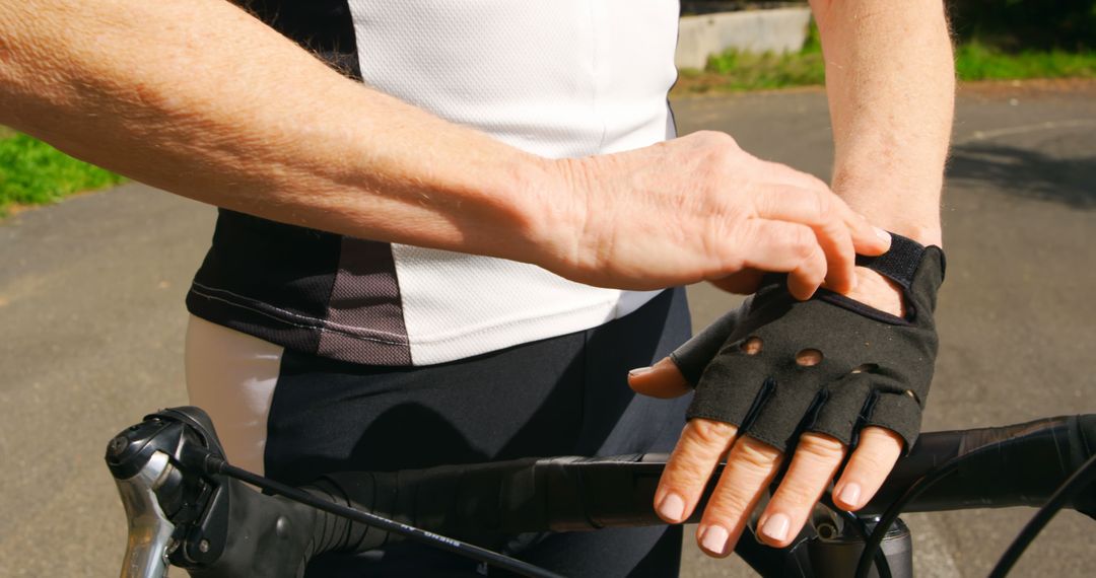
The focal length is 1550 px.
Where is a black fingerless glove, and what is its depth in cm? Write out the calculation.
Location: (845, 369)
Endpoints: (694, 398), (935, 326)
Size in the image = √((935 - 694)² + (398 - 326)²) = 252 px
True size ≈ 11.5 cm
Distance = focal length × true size / size in the image = 1550 × 11.5 / 252 = 70.7 cm
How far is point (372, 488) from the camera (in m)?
0.784
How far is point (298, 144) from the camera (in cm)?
64.3
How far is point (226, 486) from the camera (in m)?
0.691
